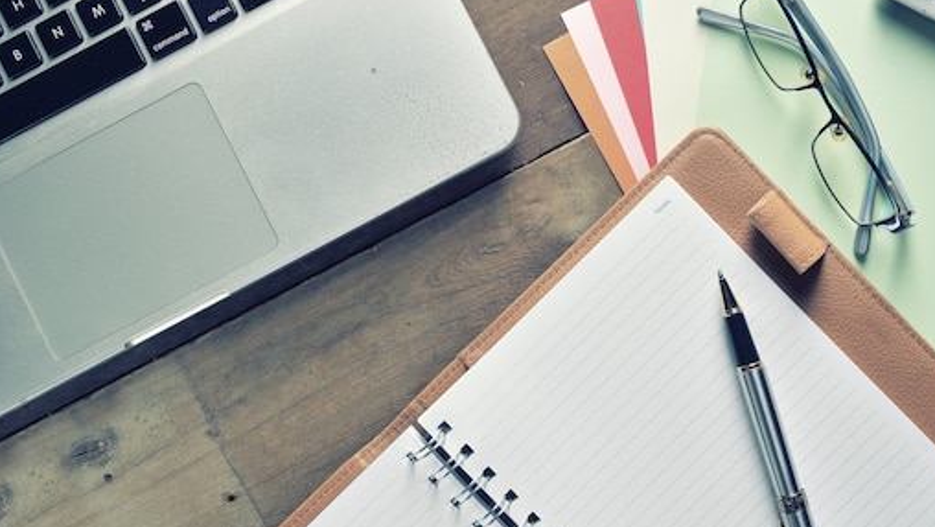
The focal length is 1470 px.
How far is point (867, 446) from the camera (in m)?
0.63
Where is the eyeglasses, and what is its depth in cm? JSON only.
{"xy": [834, 85], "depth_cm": 65.5}
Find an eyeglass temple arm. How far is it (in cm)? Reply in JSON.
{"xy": [836, 89], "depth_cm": 65.6}
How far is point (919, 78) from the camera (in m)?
0.66
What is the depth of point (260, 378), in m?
0.67
